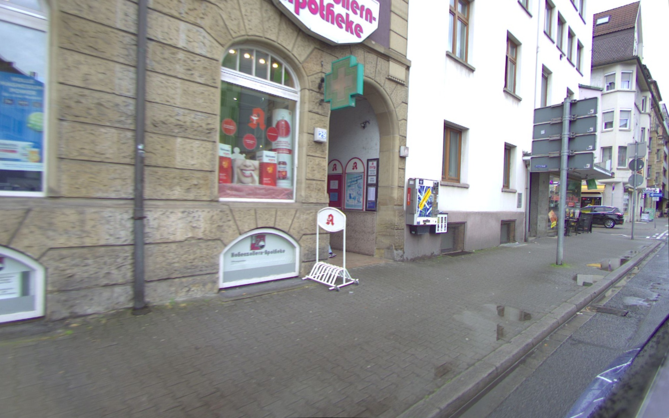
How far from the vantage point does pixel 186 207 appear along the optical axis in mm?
4588

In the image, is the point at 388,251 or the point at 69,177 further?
the point at 388,251

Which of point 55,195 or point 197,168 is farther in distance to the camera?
point 197,168

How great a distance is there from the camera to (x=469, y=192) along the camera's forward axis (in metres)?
10.1

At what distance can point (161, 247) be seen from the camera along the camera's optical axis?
4.39 m

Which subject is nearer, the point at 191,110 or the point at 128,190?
the point at 128,190

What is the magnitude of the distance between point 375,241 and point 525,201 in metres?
8.21

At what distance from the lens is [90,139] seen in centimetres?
387

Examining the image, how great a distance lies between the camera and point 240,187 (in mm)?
5401

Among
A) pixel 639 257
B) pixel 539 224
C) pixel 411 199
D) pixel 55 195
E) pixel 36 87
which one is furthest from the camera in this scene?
pixel 539 224

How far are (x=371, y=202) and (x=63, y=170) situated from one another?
5984 millimetres

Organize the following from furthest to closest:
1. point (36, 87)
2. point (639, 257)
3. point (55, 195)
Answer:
point (639, 257) → point (36, 87) → point (55, 195)

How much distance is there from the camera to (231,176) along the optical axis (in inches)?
219

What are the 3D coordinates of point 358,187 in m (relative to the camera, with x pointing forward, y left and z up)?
(8.62, -0.71, 0.43)

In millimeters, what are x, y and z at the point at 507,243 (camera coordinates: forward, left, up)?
(11798, -6051, -1263)

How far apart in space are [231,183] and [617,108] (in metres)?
36.8

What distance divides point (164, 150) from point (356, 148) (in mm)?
5172

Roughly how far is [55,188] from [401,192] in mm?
6166

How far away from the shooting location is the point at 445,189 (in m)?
9.21

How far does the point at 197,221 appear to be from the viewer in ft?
15.4

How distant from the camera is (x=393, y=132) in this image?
308 inches

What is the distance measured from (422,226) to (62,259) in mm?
6571

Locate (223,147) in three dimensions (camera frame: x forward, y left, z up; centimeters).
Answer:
(527, 163, 84)
